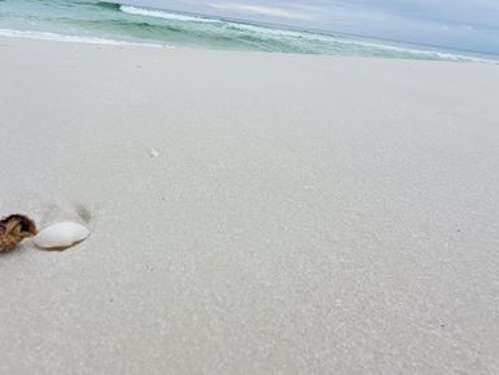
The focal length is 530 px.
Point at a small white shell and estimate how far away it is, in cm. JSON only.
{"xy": [61, 234], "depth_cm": 19.4}
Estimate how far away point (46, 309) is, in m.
0.163
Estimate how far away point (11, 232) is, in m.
0.186
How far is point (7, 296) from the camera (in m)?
0.167
